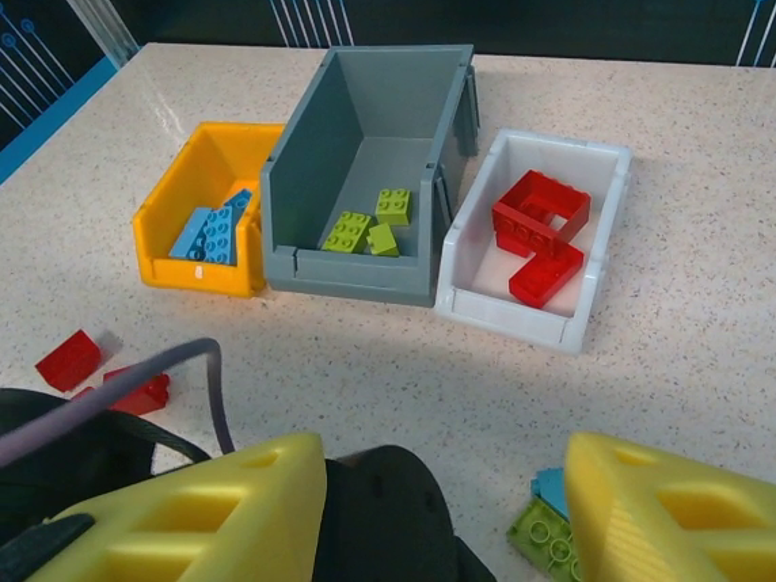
Prompt: Hey, how wide's the white bin seen at (510, 318), in cm? Digits only.
Response: 12

Prompt: What is the depth value of the yellow-orange bin seen at (205, 278), in cm? Digits only.
Response: 49

Prompt: Distance from camera: which is greater, the larger grey bin seen at (353, 277) or the green brick?
Response: larger grey bin

